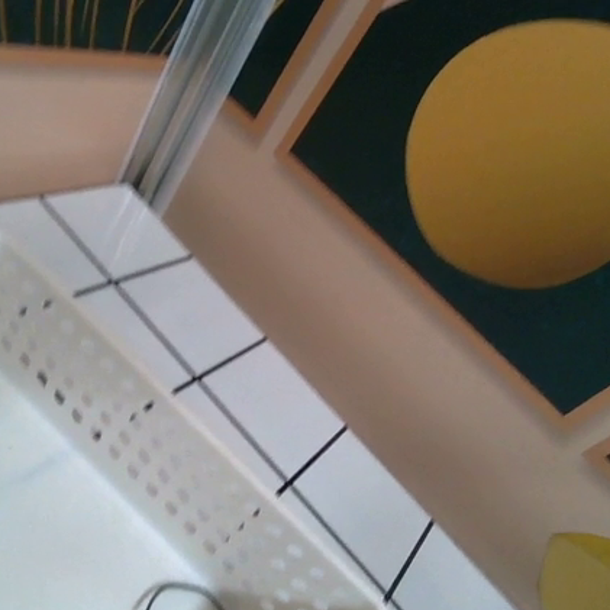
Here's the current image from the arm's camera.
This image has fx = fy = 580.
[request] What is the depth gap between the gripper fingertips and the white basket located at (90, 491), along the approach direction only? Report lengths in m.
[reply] about 0.184 m
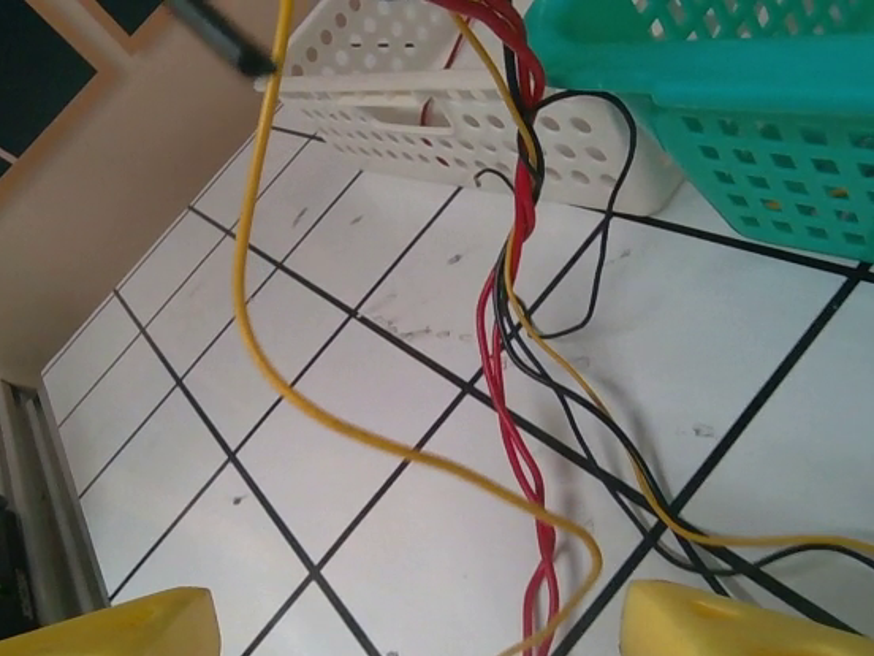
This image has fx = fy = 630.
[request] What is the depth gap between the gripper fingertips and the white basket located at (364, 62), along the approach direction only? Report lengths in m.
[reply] about 0.393 m
